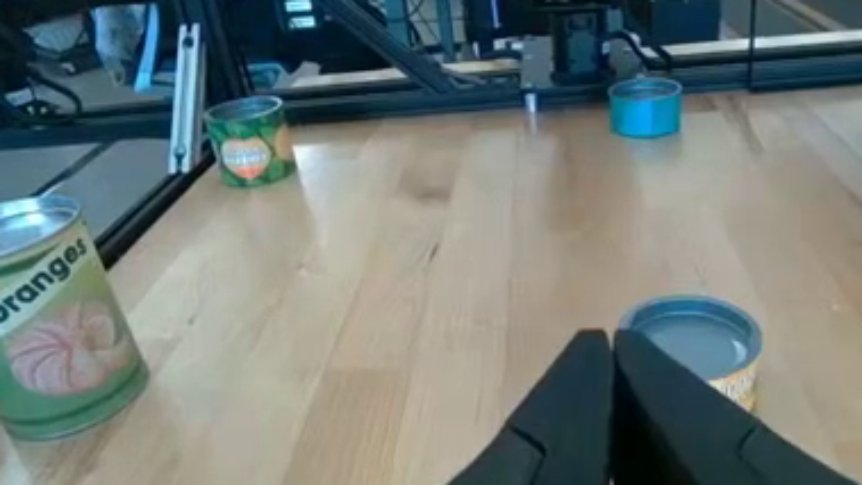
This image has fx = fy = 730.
(1) Is the target, the green can at (7, 262), left or right of where the fingers are?
Solution: left
(2) Forward gap along the gripper's axis between gripper tips and the green can at (7, 262)? Give it in m. Number only.
Solution: 0.196
